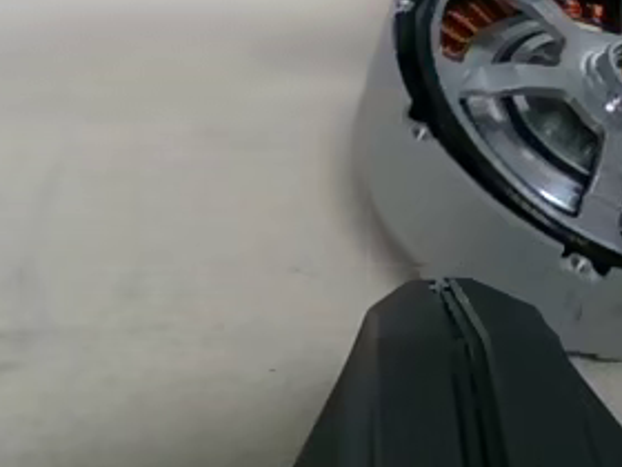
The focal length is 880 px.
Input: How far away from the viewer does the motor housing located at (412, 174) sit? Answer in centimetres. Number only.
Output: 14.0
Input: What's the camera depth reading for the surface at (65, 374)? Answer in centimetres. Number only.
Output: 13.9
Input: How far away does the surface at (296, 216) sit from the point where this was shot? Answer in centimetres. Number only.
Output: 16.4
